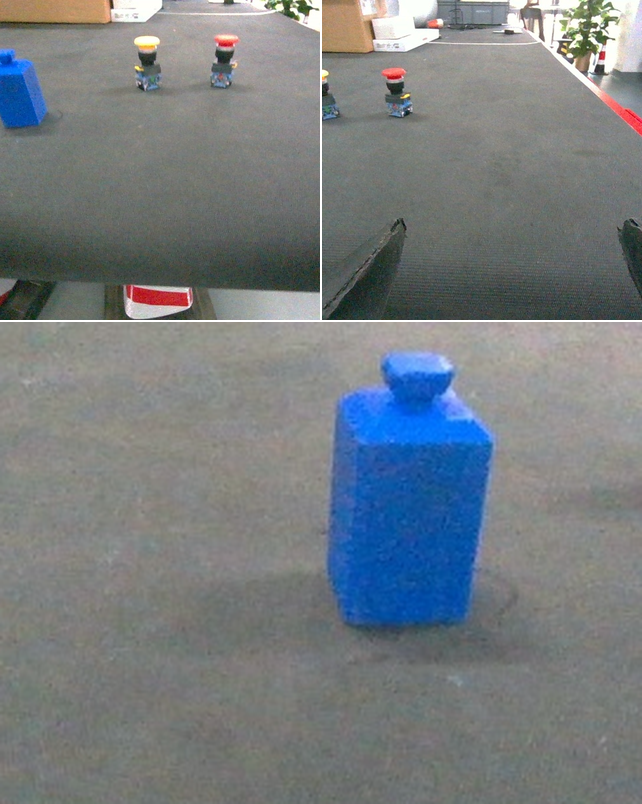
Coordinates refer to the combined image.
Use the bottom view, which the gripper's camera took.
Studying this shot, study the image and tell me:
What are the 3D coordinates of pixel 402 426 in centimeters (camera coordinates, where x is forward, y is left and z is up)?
(33.1, -2.7, 4.5)

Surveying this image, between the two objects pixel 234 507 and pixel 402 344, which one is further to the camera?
pixel 402 344

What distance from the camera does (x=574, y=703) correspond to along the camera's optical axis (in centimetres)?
31.8

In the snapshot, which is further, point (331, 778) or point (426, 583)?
point (426, 583)

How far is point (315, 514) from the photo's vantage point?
45.2cm

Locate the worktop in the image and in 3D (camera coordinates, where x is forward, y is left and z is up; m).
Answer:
[84,790], at (0.266, 0.068, -0.065)

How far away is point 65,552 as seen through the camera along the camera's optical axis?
1.321ft

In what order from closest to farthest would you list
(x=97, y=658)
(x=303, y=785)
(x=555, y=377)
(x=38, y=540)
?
(x=303, y=785) < (x=97, y=658) < (x=38, y=540) < (x=555, y=377)

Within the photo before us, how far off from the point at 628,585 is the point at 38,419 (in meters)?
0.35

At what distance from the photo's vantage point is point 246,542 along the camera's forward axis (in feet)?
1.38

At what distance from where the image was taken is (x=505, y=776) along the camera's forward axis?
28.2 cm

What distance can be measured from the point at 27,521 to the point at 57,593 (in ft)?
0.24

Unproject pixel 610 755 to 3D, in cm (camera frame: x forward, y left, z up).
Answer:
(29.4, -8.8, -5.9)

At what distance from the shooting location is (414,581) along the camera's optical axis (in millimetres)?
350

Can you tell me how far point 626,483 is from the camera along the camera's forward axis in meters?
0.50

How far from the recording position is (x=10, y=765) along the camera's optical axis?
0.27 m

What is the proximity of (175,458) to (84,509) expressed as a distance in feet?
0.27

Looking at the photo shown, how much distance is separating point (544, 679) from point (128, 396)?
372mm
